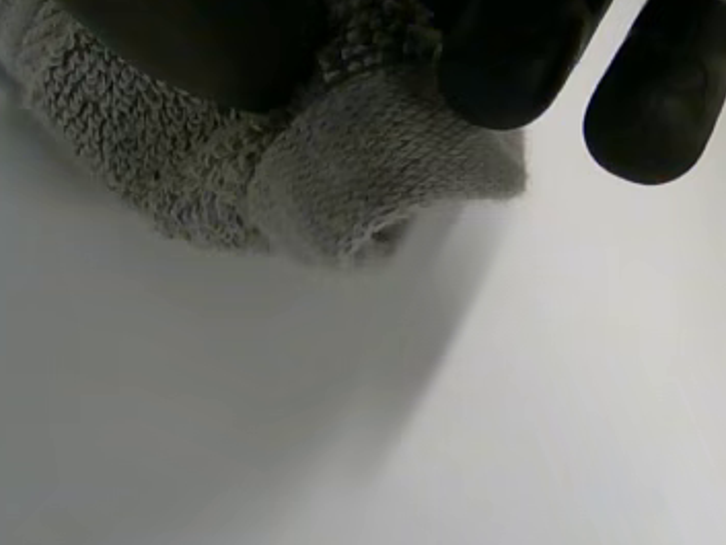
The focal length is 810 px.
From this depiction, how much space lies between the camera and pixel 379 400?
0.167 meters

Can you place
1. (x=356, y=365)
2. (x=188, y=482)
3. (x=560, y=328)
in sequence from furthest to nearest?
(x=560, y=328) → (x=356, y=365) → (x=188, y=482)

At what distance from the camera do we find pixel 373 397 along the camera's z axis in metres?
0.166

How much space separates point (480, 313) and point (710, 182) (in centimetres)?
18.8

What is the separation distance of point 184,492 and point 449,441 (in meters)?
0.060

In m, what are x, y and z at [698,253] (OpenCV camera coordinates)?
(0.121, -0.007, 0.287)

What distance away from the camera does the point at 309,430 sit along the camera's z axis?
15.4 centimetres

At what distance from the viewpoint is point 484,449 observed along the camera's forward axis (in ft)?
0.590

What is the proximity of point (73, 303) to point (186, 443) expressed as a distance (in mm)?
30

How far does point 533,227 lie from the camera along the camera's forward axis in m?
0.228

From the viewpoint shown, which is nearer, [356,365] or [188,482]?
[188,482]

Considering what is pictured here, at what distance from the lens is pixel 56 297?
0.441 ft

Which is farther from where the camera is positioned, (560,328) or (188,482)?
(560,328)

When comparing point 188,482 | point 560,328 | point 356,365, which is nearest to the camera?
point 188,482

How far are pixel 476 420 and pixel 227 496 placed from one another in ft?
0.206

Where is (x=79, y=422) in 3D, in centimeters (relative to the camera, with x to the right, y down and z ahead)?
(-4.4, 2.3, 13.0)

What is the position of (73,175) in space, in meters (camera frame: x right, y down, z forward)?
(-0.051, -0.017, 0.145)

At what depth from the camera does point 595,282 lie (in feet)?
0.766

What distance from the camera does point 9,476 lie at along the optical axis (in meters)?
0.122

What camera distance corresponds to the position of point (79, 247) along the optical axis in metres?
0.141

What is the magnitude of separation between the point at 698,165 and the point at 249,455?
25.9 cm
